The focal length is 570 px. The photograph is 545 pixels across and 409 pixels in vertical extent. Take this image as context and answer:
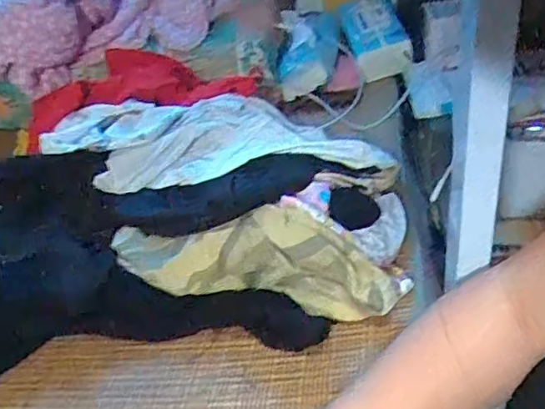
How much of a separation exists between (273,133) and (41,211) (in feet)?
0.981

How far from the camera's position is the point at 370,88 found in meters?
0.942

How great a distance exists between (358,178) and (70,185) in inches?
13.25

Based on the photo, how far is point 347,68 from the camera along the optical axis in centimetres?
95.2

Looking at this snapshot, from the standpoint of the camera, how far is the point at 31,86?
0.902 meters

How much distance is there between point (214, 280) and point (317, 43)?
542mm

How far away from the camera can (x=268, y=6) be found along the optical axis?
1.205 metres

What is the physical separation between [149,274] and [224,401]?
160mm

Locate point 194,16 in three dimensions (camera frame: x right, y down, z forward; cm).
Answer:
(-14.2, -34.1, 102.8)

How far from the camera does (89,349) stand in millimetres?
587

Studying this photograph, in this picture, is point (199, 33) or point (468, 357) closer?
point (468, 357)

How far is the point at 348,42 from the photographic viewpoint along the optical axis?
977mm

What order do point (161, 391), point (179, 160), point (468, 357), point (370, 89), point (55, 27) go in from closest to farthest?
point (468, 357)
point (161, 391)
point (179, 160)
point (55, 27)
point (370, 89)

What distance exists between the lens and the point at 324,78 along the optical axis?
3.289 feet

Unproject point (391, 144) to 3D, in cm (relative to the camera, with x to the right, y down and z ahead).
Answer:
(16.5, -8.3, 79.1)

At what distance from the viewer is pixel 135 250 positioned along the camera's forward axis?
62.1cm

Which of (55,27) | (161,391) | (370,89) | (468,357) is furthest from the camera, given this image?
(370,89)

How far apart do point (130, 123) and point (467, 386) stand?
53.7 centimetres

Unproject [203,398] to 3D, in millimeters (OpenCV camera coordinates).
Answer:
(-64, 179, 522)

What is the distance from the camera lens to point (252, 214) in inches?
22.64

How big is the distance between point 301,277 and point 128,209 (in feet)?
0.778

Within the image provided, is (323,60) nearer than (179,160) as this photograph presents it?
No

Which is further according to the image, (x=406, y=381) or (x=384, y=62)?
(x=384, y=62)
